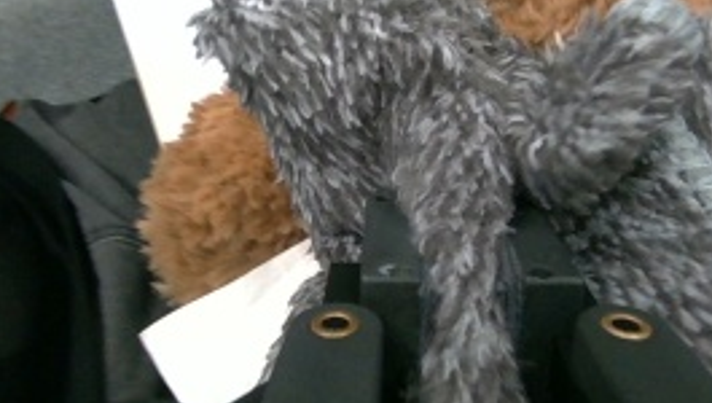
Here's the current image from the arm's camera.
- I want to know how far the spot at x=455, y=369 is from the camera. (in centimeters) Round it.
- Its depth is about 7 centimetres.
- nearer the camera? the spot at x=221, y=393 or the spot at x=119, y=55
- The spot at x=221, y=393 is closest.
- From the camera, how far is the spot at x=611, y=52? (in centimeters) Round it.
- I'd estimate 9 centimetres.
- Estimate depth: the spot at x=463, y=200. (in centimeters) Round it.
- The spot at x=463, y=200 sits about 9 centimetres away.
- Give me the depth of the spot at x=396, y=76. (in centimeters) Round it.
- Close to 10 centimetres.
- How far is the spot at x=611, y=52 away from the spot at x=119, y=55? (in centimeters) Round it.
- My estimate is 127 centimetres.
